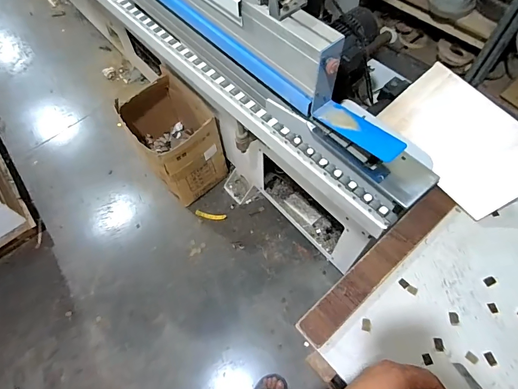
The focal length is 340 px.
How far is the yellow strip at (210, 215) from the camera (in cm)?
186.8
